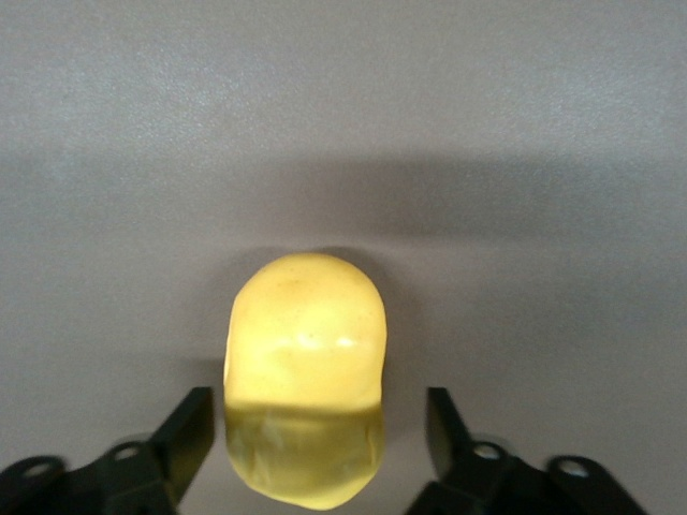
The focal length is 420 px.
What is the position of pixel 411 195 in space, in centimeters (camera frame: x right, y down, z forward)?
(2.4, -2.4, 15.3)

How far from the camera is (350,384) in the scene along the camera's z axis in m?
0.13

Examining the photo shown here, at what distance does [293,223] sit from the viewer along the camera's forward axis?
0.15 metres

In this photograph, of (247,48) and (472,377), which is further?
(472,377)

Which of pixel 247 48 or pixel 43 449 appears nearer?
pixel 247 48

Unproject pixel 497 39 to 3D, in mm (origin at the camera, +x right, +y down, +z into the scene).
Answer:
(52, -76, 141)

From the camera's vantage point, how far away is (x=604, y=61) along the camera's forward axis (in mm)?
144

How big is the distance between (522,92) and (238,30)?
0.328ft

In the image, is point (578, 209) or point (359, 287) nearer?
point (359, 287)

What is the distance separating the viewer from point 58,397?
0.17 metres

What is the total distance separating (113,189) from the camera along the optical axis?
15.1 centimetres

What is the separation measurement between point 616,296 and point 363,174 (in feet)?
0.37

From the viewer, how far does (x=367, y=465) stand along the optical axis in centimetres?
13.4

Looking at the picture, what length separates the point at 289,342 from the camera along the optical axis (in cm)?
12.5

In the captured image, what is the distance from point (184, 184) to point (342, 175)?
5.8cm

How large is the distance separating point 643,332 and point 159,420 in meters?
0.20

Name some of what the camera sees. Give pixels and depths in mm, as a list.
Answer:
- potato [307,374]: 127 mm

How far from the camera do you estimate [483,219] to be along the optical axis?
15.6 centimetres
